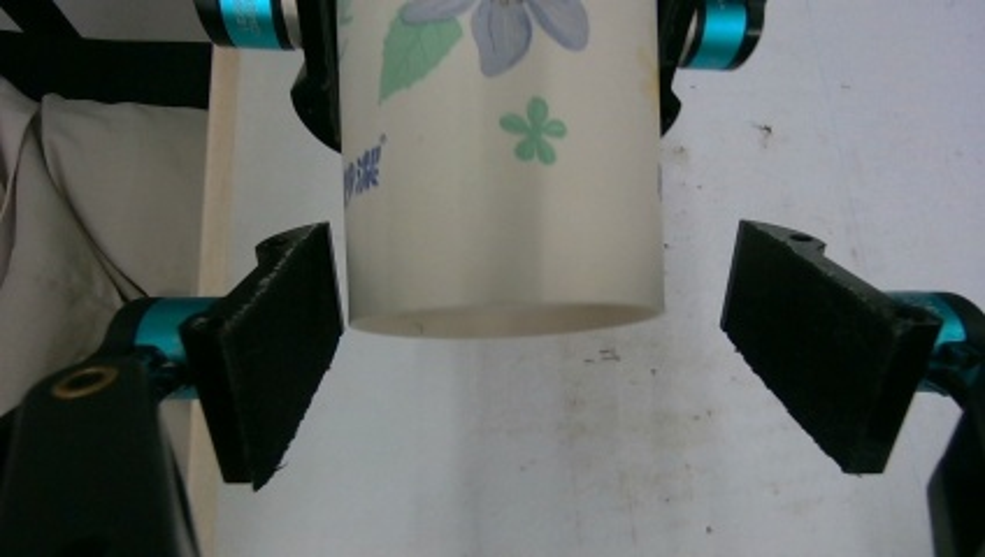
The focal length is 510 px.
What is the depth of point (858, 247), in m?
0.25
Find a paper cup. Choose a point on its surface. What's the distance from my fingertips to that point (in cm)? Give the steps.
Where the fingertips would meet: at (532, 307), depth ≈ 11.2 cm
Paper cup: at (505, 244), depth ≈ 8.1 cm
Forward = object depth − fingertip depth = 8.1 − 11.2 = -3.1 cm
Right of the fingertips ≈ -0.7 cm
Down from the fingertips ≈ -1.2 cm
Distance = √(forward² + right² + down²) = √((-3.1)² + (-0.7)² + (-1.2)²) = 3.4 cm
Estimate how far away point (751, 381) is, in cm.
22.8
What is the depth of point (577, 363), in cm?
22.1
